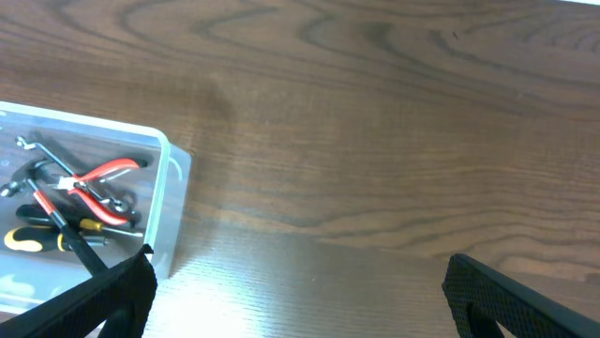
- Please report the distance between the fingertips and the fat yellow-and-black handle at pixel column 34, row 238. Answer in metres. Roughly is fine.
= 0.40
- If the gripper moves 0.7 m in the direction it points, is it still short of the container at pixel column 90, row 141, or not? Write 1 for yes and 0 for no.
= 0
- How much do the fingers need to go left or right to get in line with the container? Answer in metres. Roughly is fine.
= 0.27 left
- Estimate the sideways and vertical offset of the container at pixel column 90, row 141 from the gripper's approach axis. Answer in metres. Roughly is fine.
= 0.27 left and 0.06 down
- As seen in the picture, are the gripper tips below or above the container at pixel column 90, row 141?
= below
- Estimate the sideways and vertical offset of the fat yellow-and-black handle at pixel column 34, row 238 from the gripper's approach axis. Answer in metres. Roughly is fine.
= 0.31 left and 0.15 down
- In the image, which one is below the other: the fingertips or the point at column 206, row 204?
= the fingertips
